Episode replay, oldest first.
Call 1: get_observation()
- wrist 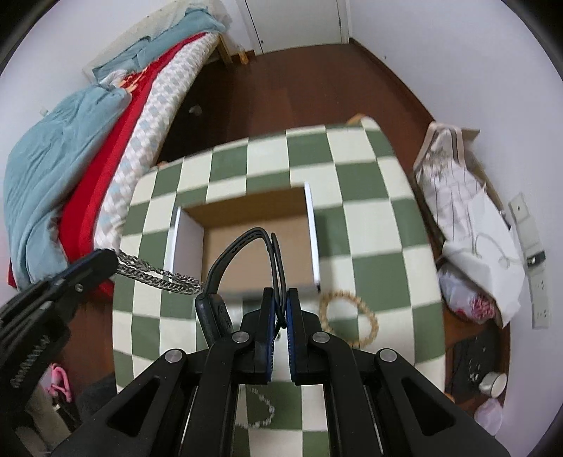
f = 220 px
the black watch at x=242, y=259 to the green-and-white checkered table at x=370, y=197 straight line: 21.1 centimeters.
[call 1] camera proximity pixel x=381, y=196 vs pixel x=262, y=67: Pixel x=381, y=196.
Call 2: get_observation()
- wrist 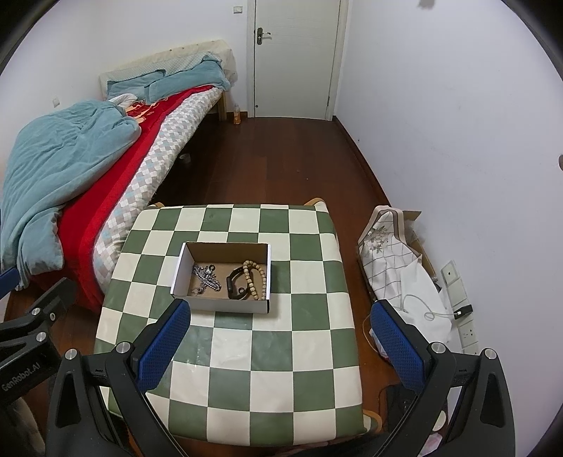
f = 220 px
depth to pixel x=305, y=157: 161.2 centimeters.
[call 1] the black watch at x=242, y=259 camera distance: 30.8 centimeters.
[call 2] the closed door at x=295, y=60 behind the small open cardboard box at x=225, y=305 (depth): 121.6 centimeters.
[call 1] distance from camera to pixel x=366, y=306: 25.2 centimeters.
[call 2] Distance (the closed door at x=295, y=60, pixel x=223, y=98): 83.1 centimeters.
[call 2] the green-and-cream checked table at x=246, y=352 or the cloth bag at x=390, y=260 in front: The green-and-cream checked table.
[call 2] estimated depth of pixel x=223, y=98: 183.4 centimeters.
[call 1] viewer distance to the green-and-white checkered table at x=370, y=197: 30.4 centimeters.
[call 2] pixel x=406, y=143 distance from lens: 93.5 centimeters.
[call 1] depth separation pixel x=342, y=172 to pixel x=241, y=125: 77.4 centimeters.
